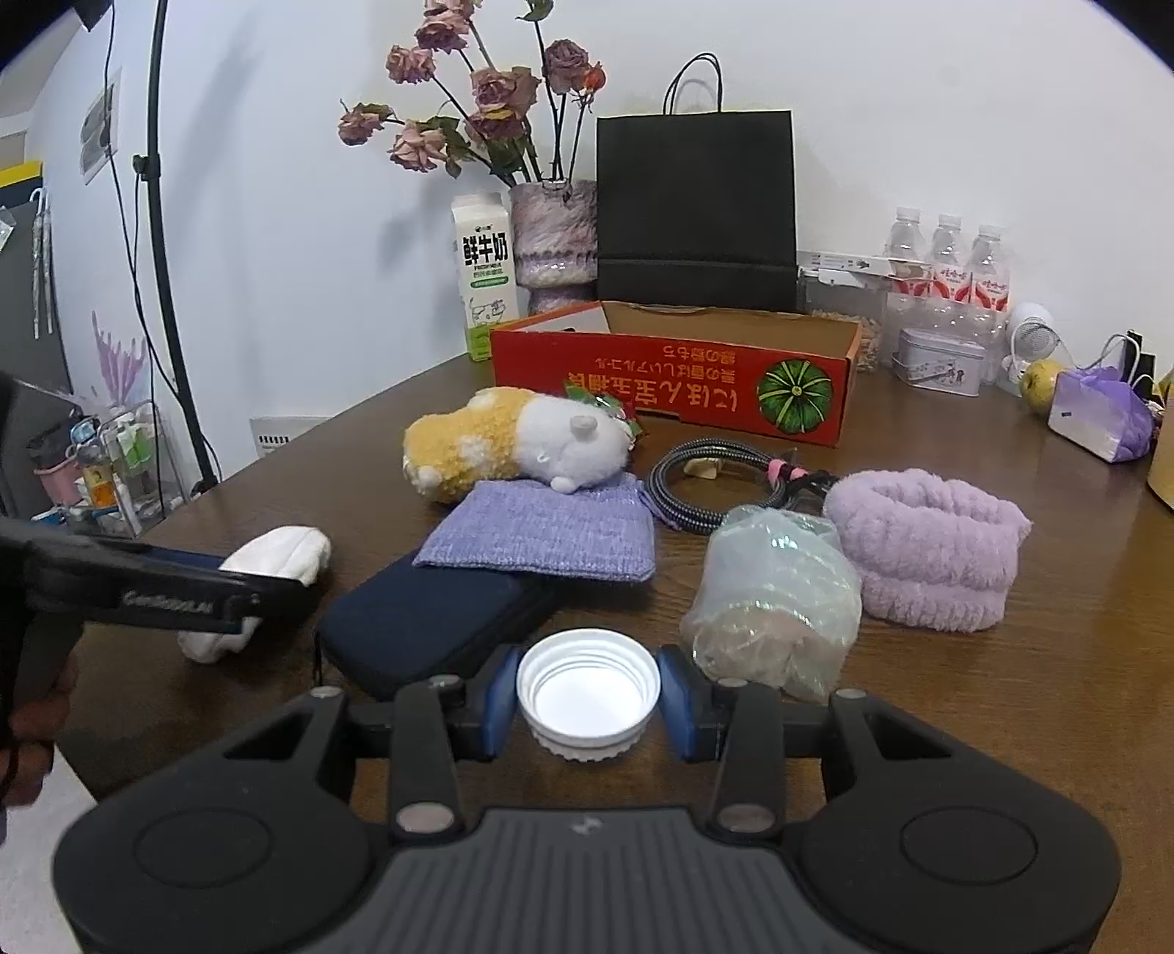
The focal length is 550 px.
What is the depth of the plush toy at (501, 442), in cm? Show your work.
True span ≈ 13.5 cm
Endpoints: (404, 450), (630, 432)
Apparent span = √((630 - 404)² + (450 - 432)²) = 227 px
Depth = focal length × true span / apparent span = 550 × 13.5 / 227 = 32.7 cm
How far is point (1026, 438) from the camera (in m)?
0.414
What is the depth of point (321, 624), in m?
0.199
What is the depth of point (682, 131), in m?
0.531
